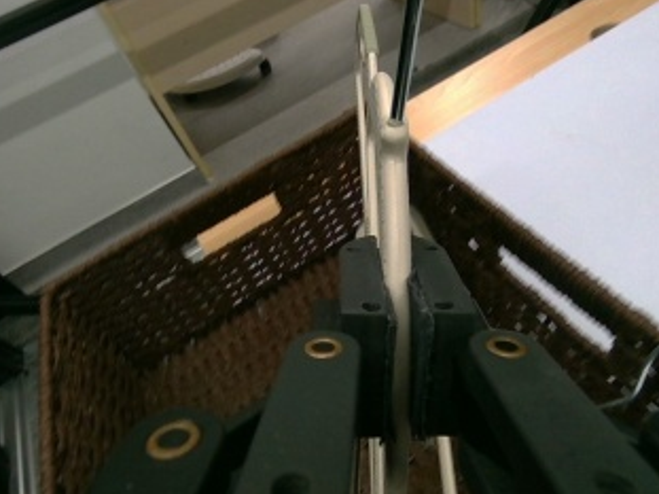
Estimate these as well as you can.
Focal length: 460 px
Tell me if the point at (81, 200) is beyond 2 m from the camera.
no
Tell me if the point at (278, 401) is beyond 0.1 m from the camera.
no
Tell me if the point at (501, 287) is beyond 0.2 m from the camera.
yes
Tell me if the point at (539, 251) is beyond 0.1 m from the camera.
yes
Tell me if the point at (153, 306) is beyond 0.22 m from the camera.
yes
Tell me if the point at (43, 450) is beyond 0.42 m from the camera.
no
